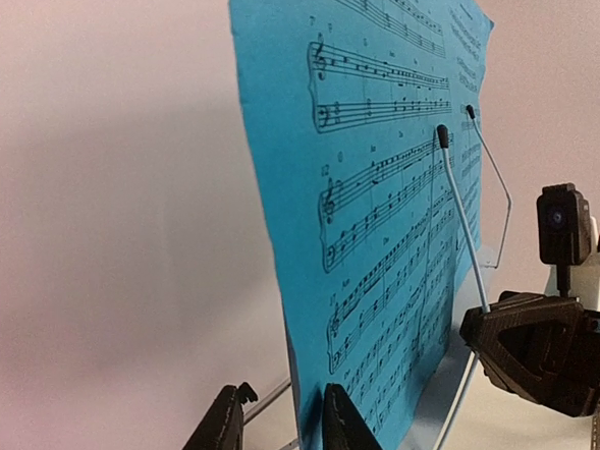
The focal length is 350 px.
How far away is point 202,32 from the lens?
1.349 ft

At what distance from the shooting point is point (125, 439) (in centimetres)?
42.4

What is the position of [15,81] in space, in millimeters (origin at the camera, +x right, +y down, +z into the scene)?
(-280, -142, 241)

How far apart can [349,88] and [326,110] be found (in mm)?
15

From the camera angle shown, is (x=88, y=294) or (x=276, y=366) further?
(x=276, y=366)

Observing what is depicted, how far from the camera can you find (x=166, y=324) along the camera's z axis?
465 millimetres

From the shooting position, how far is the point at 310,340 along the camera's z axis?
9.0 cm

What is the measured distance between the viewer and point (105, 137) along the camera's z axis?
0.343 m

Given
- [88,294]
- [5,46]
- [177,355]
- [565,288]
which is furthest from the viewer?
[177,355]

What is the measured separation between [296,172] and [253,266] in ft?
1.742

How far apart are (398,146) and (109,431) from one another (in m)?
0.539

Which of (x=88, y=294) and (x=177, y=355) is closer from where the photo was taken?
(x=88, y=294)

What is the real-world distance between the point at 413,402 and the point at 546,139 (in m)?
0.710

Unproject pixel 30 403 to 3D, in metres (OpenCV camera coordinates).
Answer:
(-0.331, 0.224, 0.298)

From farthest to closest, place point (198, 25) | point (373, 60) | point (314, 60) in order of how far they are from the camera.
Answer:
point (198, 25) > point (373, 60) > point (314, 60)

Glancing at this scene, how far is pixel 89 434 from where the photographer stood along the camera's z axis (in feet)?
1.213

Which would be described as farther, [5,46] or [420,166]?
[5,46]

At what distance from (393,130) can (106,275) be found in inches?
15.18

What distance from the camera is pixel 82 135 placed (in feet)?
1.048

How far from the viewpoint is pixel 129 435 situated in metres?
0.430

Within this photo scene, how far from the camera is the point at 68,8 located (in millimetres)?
261

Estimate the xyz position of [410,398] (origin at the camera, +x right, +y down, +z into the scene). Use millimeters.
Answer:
(67, 105, 185)

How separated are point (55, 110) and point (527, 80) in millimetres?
852
